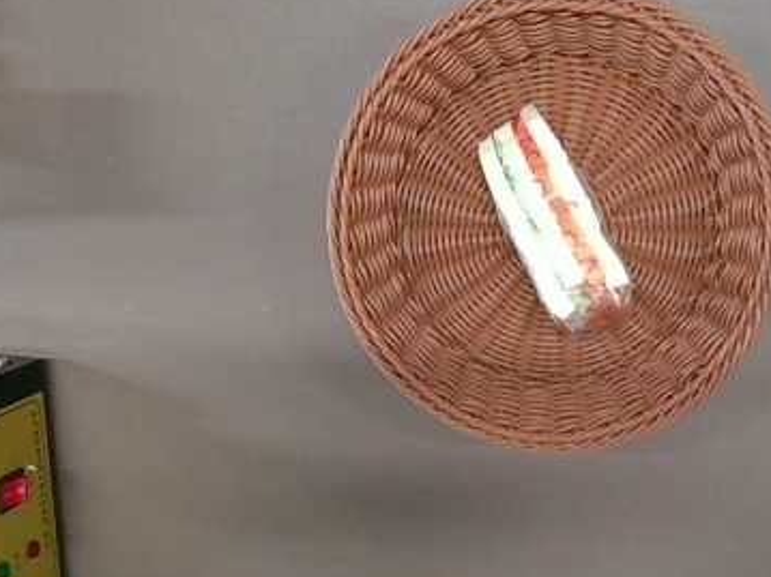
What distance separates the sandwich near (x=553, y=219) from the round reddish-brown basket near (x=417, y=312) in inches? No need to be exact. ~6 inches
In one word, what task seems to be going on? Picking
What depth would a depth sensor at the camera report for the sandwich near (x=553, y=219) in inches? No need to be exact. ~19 inches
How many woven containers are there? Just one
How far should the jaws open to grab the sandwich near (x=553, y=219) in inches? No need to be exact. ~2 inches
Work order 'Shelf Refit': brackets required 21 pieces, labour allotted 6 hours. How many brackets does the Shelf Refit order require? 21 pieces
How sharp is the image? The image is slightly soft and grainy.
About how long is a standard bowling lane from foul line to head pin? It is about 18.3 metres, or 60 feet, long.
